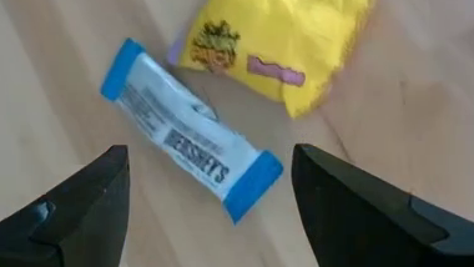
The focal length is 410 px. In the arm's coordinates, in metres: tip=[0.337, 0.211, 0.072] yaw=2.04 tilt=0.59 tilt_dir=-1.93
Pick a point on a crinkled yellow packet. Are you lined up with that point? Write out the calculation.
Crinkled yellow packet: at (293, 23)
Spot straight below the gripper: (273, 151)
Offset right in the picture ~ 0.013 m
Offset up in the picture ~ 0.047 m
Picture right, in the arm's axes = (cos(yaw), sin(yaw)) = (cos(2.04), sin(2.04)) = (-0.452, 0.892)
Picture up, in the arm's axes = (-sin(yaw), cos(yaw)) = (-0.892, -0.452)
Move = offset right * picture right + offset up * picture up = 0.013 * (-0.452, 0.892) + 0.047 * (-0.892, -0.452) = (-0.048, -0.010) m
Goal = tip + move = (0.337, 0.211) + (-0.048, -0.010) = (0.289, 0.201) m
Distance to move = sqrt((-0.048)**2 + (-0.010)**2) = 0.049 m
Lined up (within 0.02 m)? 0.049 >= 0.02, so no
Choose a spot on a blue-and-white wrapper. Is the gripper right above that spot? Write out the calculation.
Blue-and-white wrapper: at (188, 130)
Spot straight below the gripper: (273, 151)
Offset right in the picture ~ -0.034 m
Offset up in the picture ~ 0.008 m
Picture right, in the arm's axes = (cos(yaw), sin(yaw)) = (cos(2.04), sin(2.04)) = (-0.452, 0.892)
Picture up, in the arm's axes = (-sin(yaw), cos(yaw)) = (-0.892, -0.452)
Move = offset right * picture right + offset up * picture up = -0.034 * (-0.452, 0.892) + 0.008 * (-0.892, -0.452) = (0.008, -0.034) m
Goal = tip + move = (0.337, 0.211) + (0.008, -0.034) = (0.345, 0.177) m
Distance to move = sqrt(0.008**2 + (-0.034)**2) = 0.035 m
Lined up (within 0.02 m)? 0.035 >= 0.02, so no
